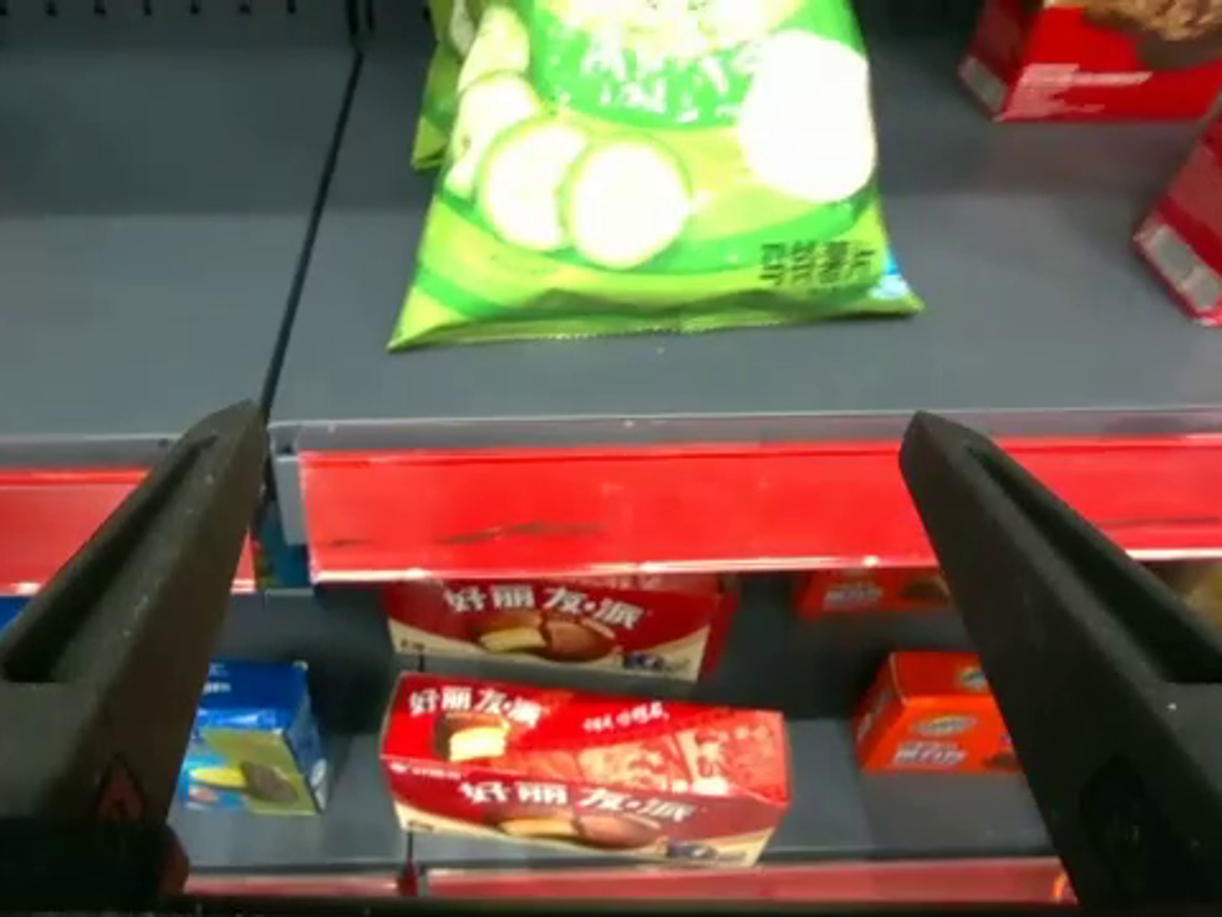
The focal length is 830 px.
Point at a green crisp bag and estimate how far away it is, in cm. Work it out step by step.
Pixel: (655, 202)
Endpoints: (442, 174), (874, 149)
Apparent size = sqrt((874 - 442)^2 + (174 - 149)^2) = 433 px
Physical size ≈ 12.4 cm
Distance from the camera = focal length * physical size / apparent size = 830 * 12.4 / 433 = 23.8 cm
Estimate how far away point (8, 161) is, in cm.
33.5
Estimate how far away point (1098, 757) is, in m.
0.079
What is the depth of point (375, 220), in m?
0.304
